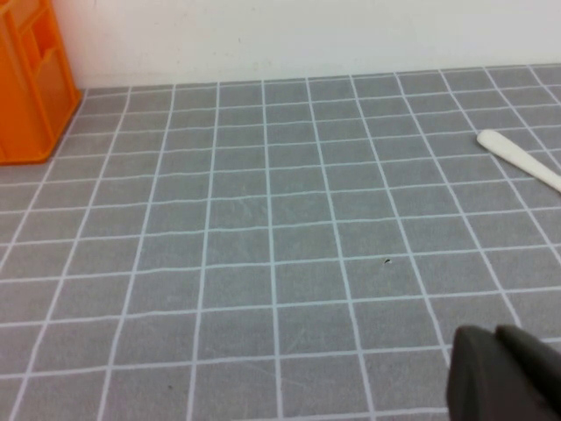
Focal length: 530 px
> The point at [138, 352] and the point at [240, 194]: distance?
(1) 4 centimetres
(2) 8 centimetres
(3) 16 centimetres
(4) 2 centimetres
(3)
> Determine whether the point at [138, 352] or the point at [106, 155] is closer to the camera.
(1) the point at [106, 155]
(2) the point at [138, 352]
(2)
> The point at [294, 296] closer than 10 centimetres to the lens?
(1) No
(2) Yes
(1)
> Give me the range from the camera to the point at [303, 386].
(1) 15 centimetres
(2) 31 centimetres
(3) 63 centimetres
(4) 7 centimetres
(2)
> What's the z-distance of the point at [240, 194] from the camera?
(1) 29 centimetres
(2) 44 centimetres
(2)
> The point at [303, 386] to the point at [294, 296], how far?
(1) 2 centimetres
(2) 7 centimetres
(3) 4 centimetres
(2)
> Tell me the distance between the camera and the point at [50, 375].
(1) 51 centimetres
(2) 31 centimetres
(2)
